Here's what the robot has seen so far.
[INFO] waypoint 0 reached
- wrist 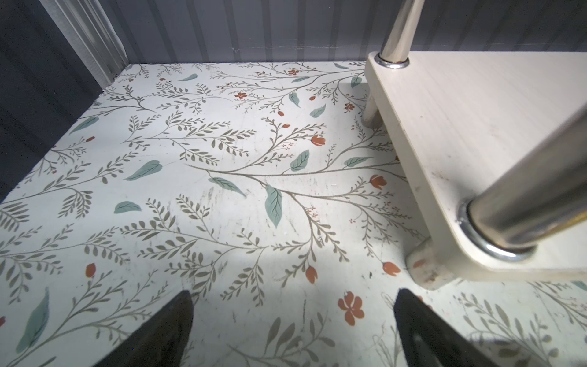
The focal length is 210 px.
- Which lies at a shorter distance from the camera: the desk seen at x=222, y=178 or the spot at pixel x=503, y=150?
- The spot at pixel x=503, y=150
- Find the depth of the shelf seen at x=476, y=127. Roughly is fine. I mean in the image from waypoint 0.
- Approx. 14 cm
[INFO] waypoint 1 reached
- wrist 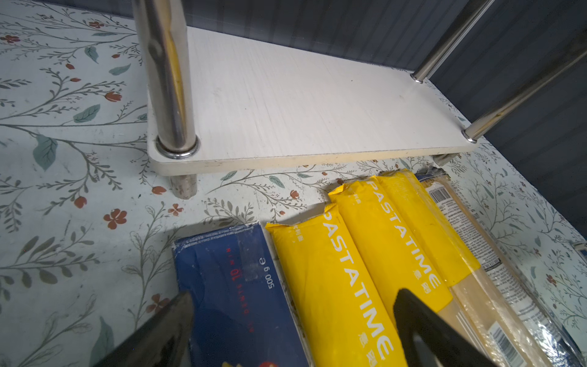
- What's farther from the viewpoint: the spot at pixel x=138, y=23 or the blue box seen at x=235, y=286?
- The blue box seen at x=235, y=286
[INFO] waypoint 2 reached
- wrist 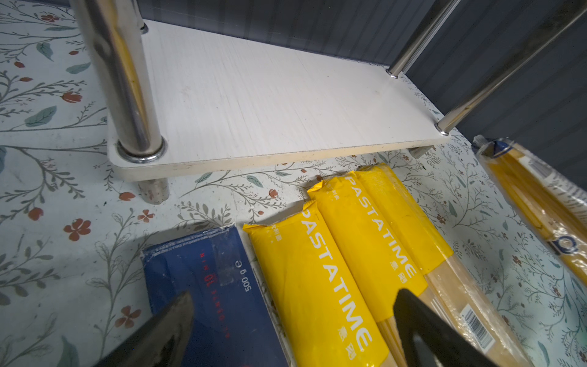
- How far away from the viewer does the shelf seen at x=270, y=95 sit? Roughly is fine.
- Approx. 25 cm
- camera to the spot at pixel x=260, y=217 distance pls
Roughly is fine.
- Approx. 23 cm
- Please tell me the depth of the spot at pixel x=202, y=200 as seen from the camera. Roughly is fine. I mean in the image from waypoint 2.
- Approx. 22 cm
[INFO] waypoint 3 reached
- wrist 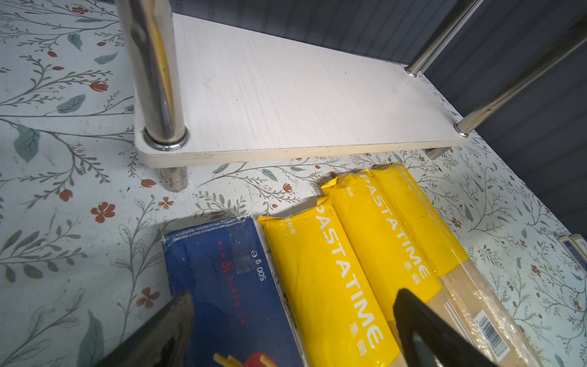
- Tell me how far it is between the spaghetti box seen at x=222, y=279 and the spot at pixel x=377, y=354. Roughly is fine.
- Approx. 14 cm
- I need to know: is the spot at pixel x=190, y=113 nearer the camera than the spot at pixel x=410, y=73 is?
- Yes
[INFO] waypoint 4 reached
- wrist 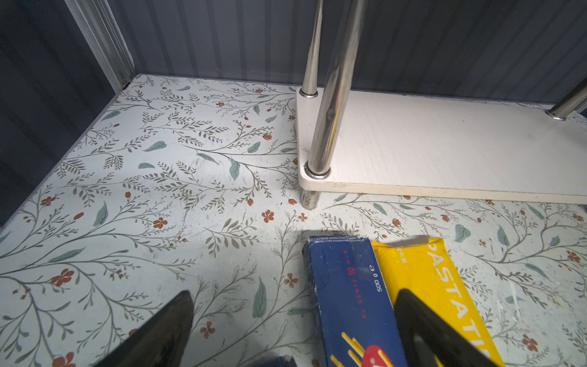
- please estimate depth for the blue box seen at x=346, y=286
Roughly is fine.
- Approx. 19 cm
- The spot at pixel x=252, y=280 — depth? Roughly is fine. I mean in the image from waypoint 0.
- Approx. 14 cm
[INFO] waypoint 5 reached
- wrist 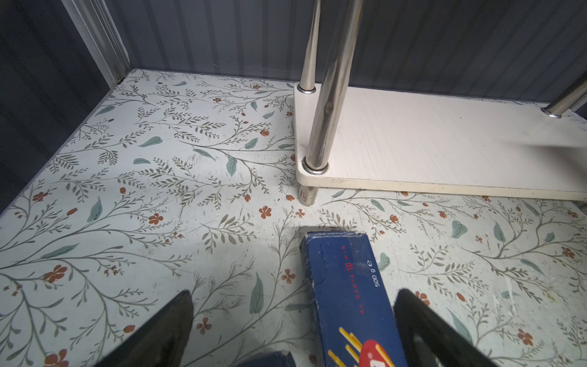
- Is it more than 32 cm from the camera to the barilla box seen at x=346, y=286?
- No
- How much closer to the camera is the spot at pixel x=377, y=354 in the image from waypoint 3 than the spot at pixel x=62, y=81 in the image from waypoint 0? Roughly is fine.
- 12 cm
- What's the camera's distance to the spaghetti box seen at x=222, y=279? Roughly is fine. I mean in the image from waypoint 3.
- Approx. 15 cm
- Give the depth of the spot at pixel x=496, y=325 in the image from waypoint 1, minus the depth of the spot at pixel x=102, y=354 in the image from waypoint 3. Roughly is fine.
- 9 cm
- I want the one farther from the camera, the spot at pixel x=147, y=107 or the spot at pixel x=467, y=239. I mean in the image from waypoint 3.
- The spot at pixel x=467, y=239
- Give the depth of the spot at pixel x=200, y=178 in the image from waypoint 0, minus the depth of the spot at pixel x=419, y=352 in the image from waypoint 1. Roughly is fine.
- 11 cm
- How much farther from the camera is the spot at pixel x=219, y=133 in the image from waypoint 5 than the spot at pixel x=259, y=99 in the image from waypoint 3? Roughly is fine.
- 13 cm
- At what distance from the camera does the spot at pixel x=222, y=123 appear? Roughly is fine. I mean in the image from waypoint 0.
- Approx. 24 cm
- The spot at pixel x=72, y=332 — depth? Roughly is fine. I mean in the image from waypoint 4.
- Approx. 18 cm
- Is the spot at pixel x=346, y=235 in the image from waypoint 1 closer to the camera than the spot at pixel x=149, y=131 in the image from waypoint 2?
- No
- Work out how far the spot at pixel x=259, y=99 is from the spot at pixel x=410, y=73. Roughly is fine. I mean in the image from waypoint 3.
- Approx. 38 cm
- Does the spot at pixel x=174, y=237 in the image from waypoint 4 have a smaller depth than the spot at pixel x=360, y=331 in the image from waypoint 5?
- No
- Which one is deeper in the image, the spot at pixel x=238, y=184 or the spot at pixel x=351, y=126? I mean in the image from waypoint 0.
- The spot at pixel x=351, y=126
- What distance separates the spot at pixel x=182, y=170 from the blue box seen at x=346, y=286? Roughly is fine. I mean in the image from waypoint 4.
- Approx. 26 cm
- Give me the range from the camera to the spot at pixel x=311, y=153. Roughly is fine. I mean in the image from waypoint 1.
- Approx. 21 cm
